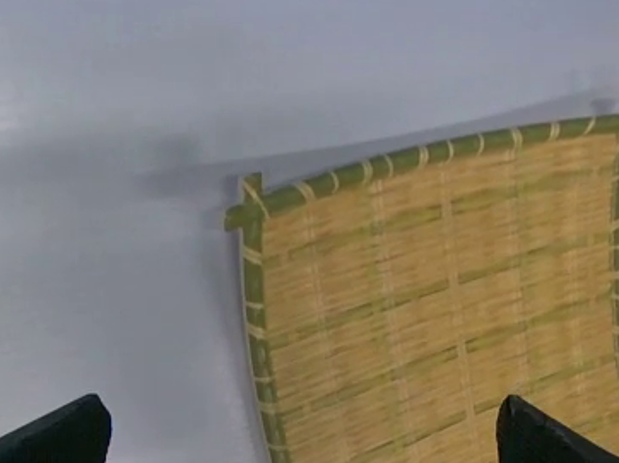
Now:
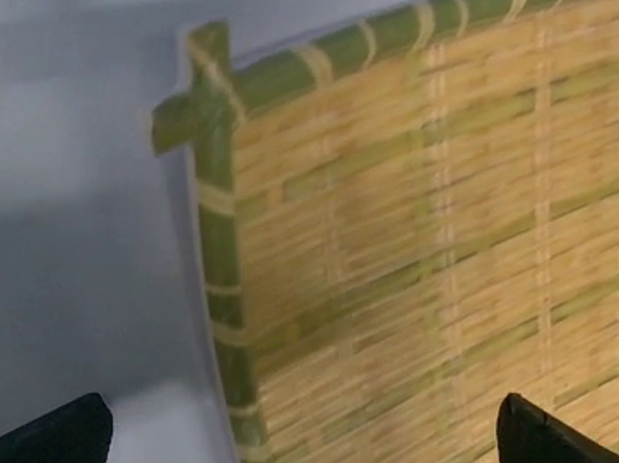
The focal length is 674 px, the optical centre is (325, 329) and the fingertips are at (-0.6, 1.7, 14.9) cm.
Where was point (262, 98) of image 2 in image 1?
[277, 207]
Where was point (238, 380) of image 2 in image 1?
[261, 359]
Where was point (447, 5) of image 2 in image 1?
[380, 162]
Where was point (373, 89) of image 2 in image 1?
[339, 204]
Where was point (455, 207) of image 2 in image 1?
[393, 272]
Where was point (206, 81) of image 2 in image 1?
[250, 199]
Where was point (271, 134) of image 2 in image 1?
[282, 225]
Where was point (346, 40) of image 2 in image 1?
[322, 180]
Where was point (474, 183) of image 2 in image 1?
[405, 258]
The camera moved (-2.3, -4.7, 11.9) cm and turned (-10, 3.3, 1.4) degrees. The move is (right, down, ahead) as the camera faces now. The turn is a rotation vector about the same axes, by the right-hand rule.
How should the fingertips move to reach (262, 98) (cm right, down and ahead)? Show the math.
In image 1: (277, 207)
Lens distortion: small
With the camera's turn undone = (277, 207) rotated by (10, -3.3, -1.4) degrees = (230, 81)
Shift in x = 230 − 262 = -32 px
Pixels from centre = 230 − 325 = -95 px
Depth = (focal length × move right − pixels from centre × move ahead) / shift = (674 × (-2.3) − (-95) × 11.9) / (-32) = (-1550.2 − (-1130.5)) / (-32) = -419.7 / (-32) = 13.1 cm
Right of the camera = (x − centre x) × depth / focal length = (262 − 325) × 13.1 / 674 = -1.2 cm
Down from the camera = (y − centre y) × depth / focal length = (98 − 329) × 13.1 / 674 = -4.5 cm
From the fingertips = (right, down, depth) − fingertips = (-1.2, -4.5, 13.1) − (-0.6, 1.7, 14.9) = (-0.6, -6.2, -1.8) cm
Would the fingertips close on that exact spot? no
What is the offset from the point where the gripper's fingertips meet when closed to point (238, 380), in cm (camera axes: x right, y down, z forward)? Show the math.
In image 1: (261, 359)
Lens distortion: small
With the camera's turn undone = (261, 359) rotated by (10, -3.3, -1.4) degrees = (220, 243)
Shift in y = 243 − 380 = -137 px
Pixels from centre = 243 − 329 = -86 px
Depth = (focal length × move down − pixels from centre × move ahead) / shift = (674 × (-4.7) − (-86) × 11.9) / (-137) = (-3167.8 − (-1023.4)) / (-137) = -2144.4 / (-137) = 15.7 cm
Right of the camera = (x − centre x) × depth / focal length = (238 − 325) × 15.7 / 674 = -2.0 cm
Down from the camera = (y − centre y) × depth / focal length = (380 − 329) × 15.7 / 674 = 1.2 cm
From the fingertips = (right, down, depth) − fingertips = (-2.0, 1.2, 15.7) − (-0.6, 1.7, 14.9) = (-1.4, -0.5, 0.8) cm
Would the fingertips close on that exact spot? maybe
